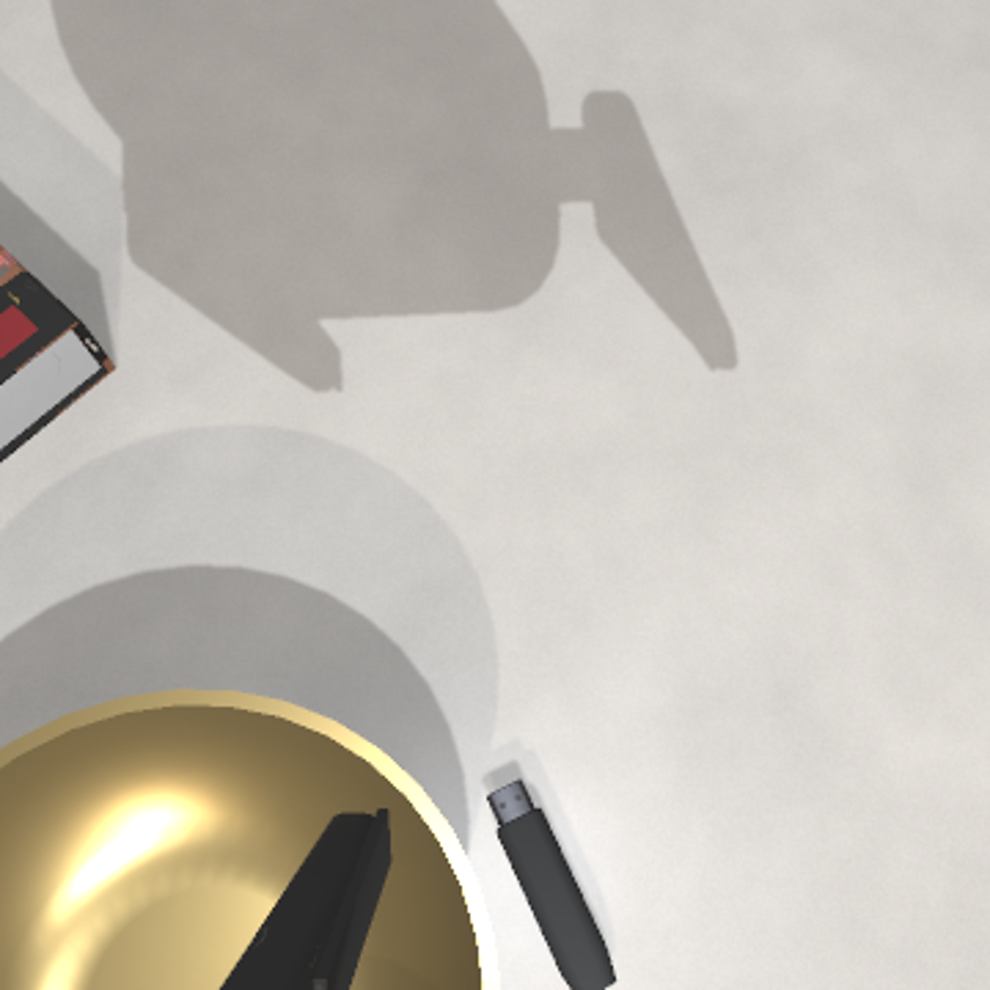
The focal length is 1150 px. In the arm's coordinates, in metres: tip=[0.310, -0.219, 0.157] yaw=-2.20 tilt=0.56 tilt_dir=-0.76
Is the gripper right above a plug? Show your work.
Plug: at (551, 889)
Spot straight below the gripper: (633, 855)
Gap right in the picture ~ -0.018 m
Gap up in the picture ~ -0.007 m
Picture right, in the arm's axes = (cos(yaw), sin(yaw)) = (cos(-2.20), sin(-2.20)) = (-0.589, -0.808)
Picture up, in the arm's axes = (-sin(yaw), cos(yaw)) = (0.808, -0.589)
Move = gap right * picture right + gap up * picture up = -0.018 * (-0.589, -0.808) + (-0.007) * (0.808, -0.589) = (0.005, 0.019) m
Goal = tip + move = (0.310, -0.219) + (0.005, 0.019) = (0.315, -0.200) m
Distance to move = sqrt(0.005**2 + 0.019**2) = 0.01965 m
Lined up (within 0.02 m)? 0.01965 < 0.02, so yes
